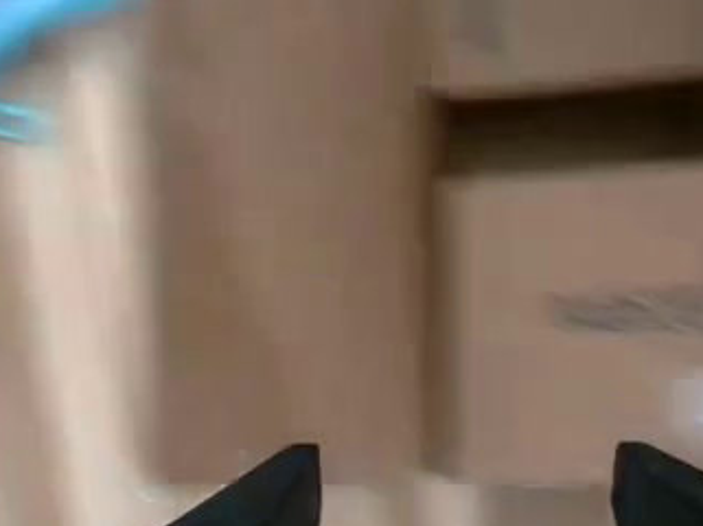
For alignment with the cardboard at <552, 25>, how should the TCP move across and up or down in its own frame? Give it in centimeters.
The sideways and vertical offset from the gripper's axis to the cardboard at <552, 25> is 4.2 centimeters to the right and 7.7 centimeters up.
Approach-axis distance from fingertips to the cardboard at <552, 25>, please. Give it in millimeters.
The cardboard at <552, 25> lies ahead of the gripper tips, along the gripper axis, by 188 millimeters.
